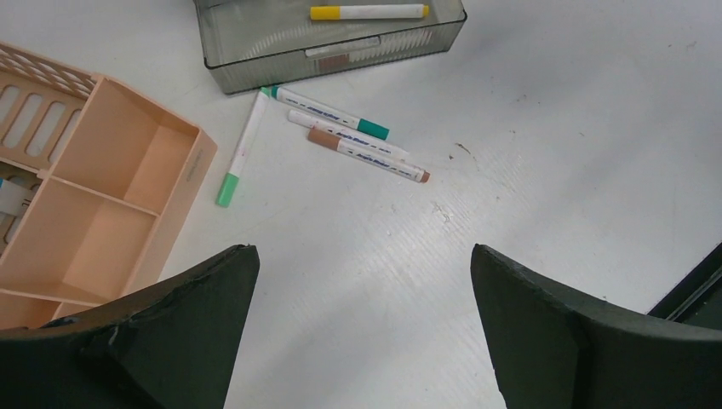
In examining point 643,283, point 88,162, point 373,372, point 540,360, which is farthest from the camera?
point 643,283

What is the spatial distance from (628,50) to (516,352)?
17.38 inches

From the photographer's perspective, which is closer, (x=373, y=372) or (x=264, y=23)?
(x=373, y=372)

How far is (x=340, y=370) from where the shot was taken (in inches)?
12.83

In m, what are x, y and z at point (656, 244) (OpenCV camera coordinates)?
(0.288, 0.036, 0.362)

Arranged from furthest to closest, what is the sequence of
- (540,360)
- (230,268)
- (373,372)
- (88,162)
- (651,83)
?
(651,83)
(373,372)
(88,162)
(230,268)
(540,360)

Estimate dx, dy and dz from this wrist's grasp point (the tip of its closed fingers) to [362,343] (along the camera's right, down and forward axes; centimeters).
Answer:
(-0.2, 10.3, 18.2)

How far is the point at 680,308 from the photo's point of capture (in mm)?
353

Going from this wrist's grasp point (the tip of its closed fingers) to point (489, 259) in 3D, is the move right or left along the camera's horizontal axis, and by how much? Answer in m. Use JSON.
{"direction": "right", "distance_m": 0.044}

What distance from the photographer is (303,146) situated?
1.188 feet

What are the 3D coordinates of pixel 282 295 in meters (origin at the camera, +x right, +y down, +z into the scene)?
(-0.076, 0.079, 0.335)

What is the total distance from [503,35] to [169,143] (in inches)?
14.18

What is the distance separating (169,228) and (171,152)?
7.6cm

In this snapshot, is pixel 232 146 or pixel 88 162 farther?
pixel 232 146

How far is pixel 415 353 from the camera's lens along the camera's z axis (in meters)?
0.33

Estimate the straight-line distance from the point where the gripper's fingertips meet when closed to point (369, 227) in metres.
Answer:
0.20

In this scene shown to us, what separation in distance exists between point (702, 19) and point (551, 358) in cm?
53.2

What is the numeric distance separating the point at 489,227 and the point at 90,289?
0.35 metres

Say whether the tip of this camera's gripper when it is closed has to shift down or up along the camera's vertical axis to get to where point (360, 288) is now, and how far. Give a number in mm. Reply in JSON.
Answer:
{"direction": "down", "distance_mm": 55}

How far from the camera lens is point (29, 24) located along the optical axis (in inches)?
14.61

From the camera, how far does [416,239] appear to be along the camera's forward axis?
0.35m

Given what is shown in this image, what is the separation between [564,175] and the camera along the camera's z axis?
0.37m

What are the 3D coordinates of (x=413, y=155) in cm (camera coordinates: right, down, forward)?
(4.6, -5.2, 36.6)

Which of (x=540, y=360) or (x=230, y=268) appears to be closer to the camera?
(x=540, y=360)

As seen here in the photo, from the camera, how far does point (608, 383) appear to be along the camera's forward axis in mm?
65

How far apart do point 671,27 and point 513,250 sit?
0.32m

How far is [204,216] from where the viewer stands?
13.57 inches
